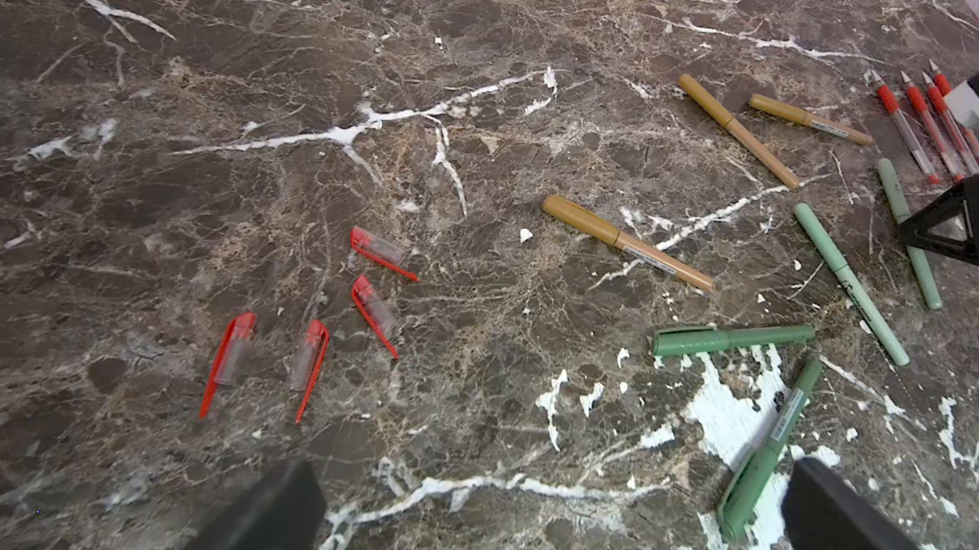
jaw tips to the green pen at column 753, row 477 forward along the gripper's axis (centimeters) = 14.1
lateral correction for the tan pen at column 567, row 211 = right
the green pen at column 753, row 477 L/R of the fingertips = right
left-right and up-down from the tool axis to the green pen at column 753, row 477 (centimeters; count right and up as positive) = [13.2, -19.3]
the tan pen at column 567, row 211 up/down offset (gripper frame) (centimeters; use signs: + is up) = -7.7
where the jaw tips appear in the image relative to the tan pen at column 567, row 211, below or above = below
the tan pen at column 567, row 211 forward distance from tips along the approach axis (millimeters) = 255
